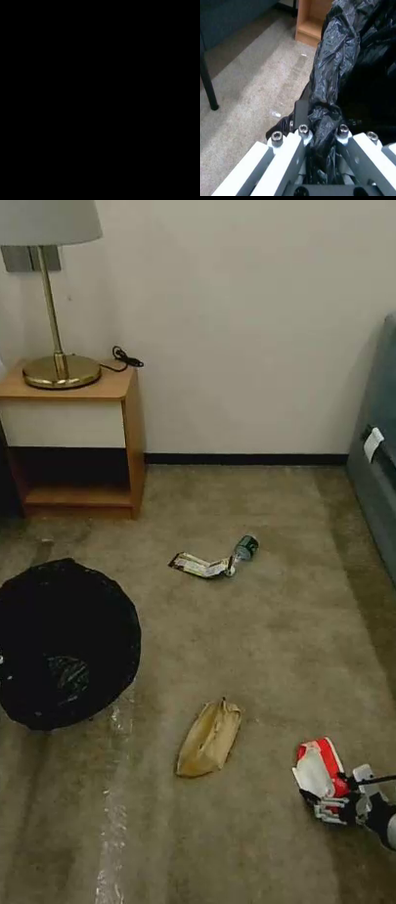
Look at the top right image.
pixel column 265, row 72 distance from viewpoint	70.1 cm
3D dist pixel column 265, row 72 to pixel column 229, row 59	20.4 cm
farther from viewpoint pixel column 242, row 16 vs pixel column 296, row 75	pixel column 296, row 75
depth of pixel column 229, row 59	72.2 cm
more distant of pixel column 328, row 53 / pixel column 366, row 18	pixel column 366, row 18
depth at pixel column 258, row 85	63.7 cm
